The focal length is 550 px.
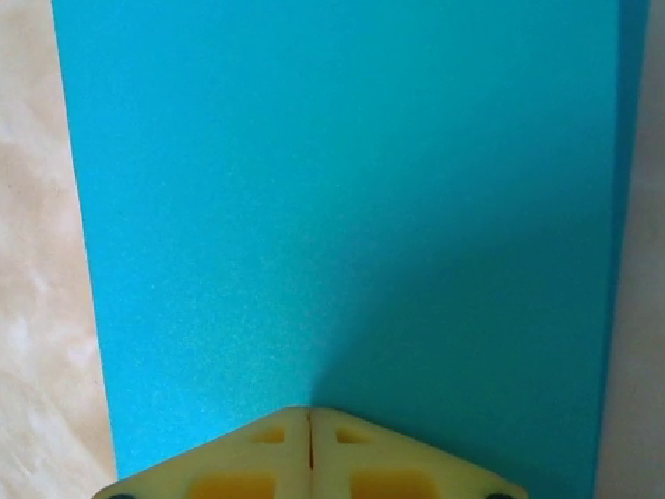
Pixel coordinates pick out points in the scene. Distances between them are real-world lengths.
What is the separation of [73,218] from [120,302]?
0.93 inches

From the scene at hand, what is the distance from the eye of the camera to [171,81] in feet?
0.281

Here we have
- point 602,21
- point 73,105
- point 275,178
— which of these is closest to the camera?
point 602,21

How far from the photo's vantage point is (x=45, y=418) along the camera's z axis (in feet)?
0.481

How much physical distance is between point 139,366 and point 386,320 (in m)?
0.060

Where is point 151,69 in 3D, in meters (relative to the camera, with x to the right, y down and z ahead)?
(-0.030, -0.030, 0.087)

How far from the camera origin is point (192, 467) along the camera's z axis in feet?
0.232

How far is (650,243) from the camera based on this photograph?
0.201 feet

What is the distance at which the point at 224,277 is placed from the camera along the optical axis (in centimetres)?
9.2

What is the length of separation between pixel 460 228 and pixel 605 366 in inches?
0.92

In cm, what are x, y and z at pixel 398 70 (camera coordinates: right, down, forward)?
(0.8, -2.2, 6.6)

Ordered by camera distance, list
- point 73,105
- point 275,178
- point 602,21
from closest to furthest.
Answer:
point 602,21 → point 275,178 → point 73,105

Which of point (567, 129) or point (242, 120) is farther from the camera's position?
point (242, 120)

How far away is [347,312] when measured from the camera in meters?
0.080

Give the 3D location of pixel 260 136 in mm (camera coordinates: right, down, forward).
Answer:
(-11, -17, 80)

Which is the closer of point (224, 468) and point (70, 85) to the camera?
point (224, 468)

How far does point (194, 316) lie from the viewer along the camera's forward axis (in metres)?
0.098

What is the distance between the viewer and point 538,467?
0.239 ft

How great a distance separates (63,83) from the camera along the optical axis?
0.330ft

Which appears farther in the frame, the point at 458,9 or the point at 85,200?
the point at 85,200

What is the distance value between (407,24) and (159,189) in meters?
0.052

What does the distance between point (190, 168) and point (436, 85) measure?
44 millimetres

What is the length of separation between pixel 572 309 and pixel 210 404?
6.7 cm
